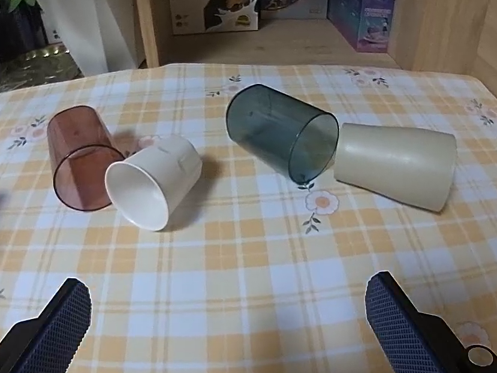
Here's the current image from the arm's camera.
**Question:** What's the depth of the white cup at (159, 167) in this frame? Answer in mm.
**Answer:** 283 mm

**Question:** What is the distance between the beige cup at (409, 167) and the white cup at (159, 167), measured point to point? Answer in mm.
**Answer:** 204 mm

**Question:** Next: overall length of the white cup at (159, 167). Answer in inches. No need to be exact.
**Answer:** 3 in

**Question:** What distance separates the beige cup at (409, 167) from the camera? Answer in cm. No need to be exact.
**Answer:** 28 cm

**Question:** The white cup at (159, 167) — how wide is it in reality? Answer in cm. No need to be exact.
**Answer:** 6 cm

